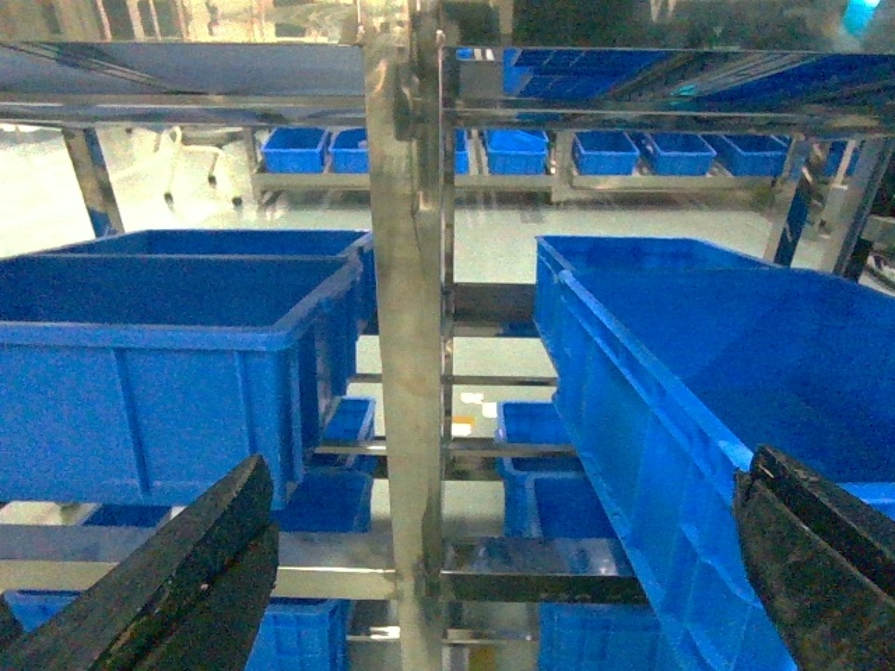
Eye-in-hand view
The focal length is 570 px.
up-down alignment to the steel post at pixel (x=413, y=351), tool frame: 11 cm down
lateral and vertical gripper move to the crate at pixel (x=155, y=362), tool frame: 25 cm left, 17 cm down
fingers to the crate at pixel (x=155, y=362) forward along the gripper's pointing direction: 31 cm
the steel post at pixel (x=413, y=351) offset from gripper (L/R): 4 cm left
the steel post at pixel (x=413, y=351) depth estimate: 35 cm
